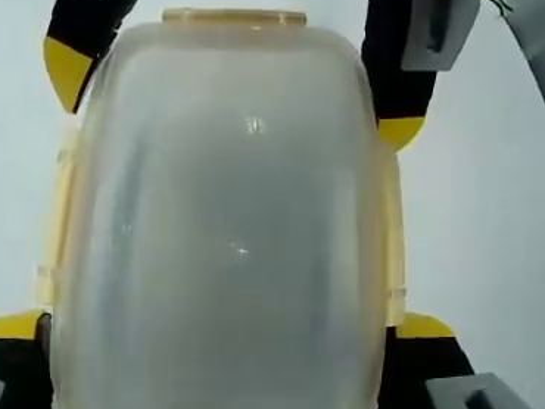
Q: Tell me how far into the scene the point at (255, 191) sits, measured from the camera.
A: 125 millimetres
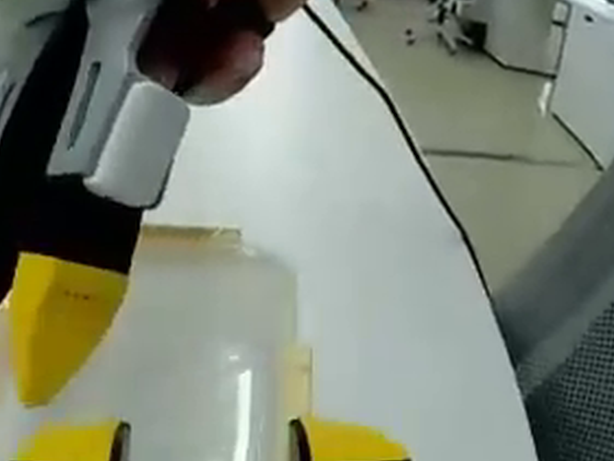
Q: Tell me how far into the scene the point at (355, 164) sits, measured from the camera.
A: 398 millimetres
